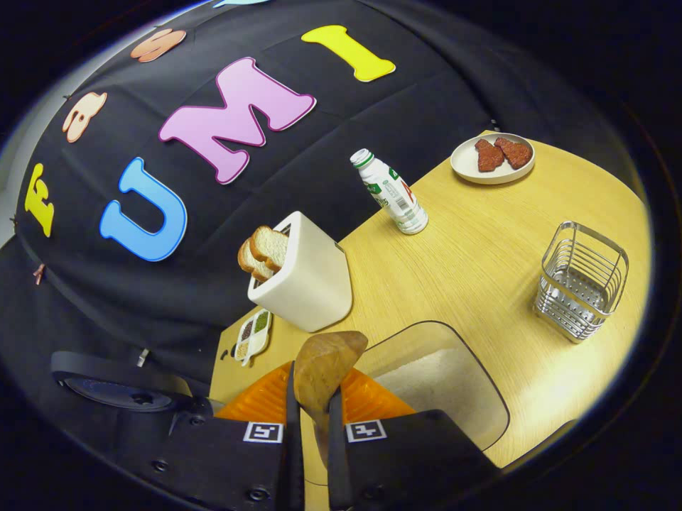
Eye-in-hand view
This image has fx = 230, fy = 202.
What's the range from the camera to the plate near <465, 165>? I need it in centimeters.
Somewhere near 47.5 centimeters.
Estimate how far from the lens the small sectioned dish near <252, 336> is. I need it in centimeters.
It's 54.6 centimeters away.
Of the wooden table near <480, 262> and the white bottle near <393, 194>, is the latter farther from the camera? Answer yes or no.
Yes
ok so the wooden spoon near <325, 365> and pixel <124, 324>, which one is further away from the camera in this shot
Pixel <124, 324> sits farther back.
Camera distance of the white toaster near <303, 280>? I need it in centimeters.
Maybe 34.8 centimeters.
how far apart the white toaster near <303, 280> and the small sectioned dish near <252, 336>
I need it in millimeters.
roughly 334 millimeters
